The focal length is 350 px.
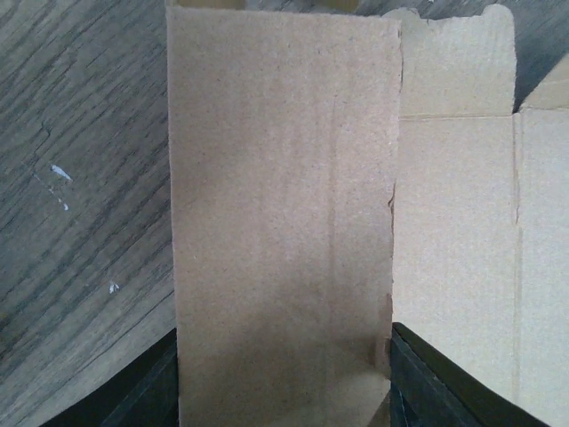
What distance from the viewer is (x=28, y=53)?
0.171 m

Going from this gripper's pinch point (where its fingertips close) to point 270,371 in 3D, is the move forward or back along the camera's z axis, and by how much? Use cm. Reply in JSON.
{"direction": "back", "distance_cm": 1.9}

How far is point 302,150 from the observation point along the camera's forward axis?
0.075 metres

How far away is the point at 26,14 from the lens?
0.557 ft

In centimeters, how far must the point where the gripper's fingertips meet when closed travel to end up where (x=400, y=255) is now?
10.0

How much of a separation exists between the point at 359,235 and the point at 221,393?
4.6 centimetres

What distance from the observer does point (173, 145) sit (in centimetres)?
7.1

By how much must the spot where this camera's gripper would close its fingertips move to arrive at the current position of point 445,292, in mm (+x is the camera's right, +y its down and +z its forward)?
(80, 4, 83)

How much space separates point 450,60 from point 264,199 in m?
0.145

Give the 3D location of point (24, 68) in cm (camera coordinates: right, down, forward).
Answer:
(-13.1, -7.4, 17.1)

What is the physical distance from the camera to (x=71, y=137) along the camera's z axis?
0.173 m

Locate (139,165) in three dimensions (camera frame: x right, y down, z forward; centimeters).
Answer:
(-7.5, -2.6, 17.4)

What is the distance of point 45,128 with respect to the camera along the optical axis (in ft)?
0.568

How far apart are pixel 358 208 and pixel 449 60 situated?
132 mm

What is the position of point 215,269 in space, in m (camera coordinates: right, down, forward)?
(-0.015, 0.011, 0.074)

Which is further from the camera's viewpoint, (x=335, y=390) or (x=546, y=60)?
(x=546, y=60)

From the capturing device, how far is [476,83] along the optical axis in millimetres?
169

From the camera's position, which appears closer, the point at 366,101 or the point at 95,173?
the point at 366,101

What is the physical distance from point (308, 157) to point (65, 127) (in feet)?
0.510

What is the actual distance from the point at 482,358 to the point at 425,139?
11.7 cm

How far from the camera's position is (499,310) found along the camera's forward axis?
0.178 metres

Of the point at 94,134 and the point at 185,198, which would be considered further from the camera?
the point at 94,134

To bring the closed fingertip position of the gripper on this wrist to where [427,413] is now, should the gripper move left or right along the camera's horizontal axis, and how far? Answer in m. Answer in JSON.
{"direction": "right", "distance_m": 0.025}

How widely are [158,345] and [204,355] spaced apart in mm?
11

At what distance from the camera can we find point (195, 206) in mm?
72
